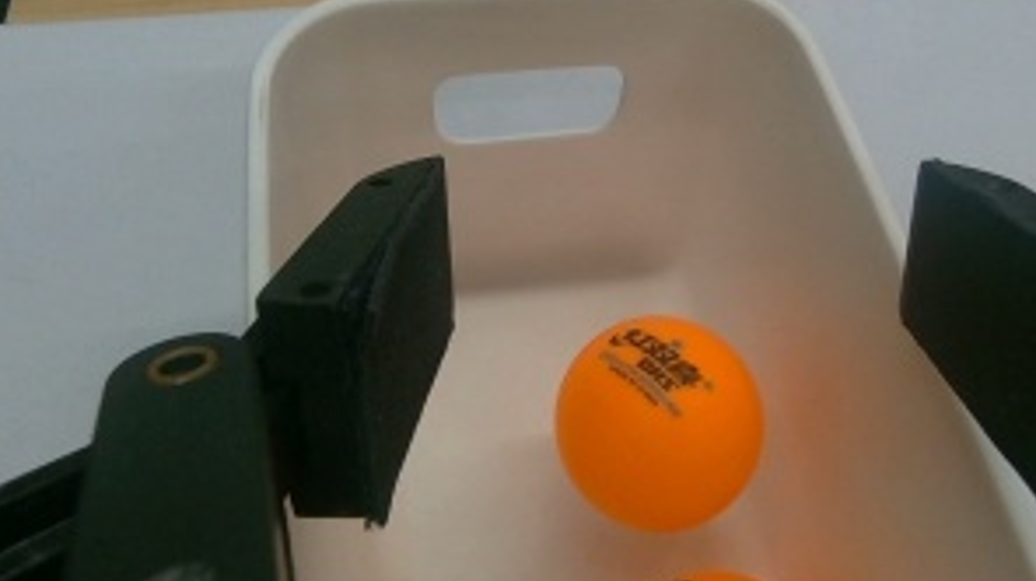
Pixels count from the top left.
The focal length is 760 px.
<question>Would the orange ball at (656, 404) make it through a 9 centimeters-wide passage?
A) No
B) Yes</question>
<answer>B</answer>
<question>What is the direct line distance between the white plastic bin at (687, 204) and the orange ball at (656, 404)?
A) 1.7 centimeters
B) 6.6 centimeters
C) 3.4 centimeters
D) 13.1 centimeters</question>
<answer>B</answer>
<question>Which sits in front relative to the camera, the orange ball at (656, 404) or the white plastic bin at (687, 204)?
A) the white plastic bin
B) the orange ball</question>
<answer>B</answer>
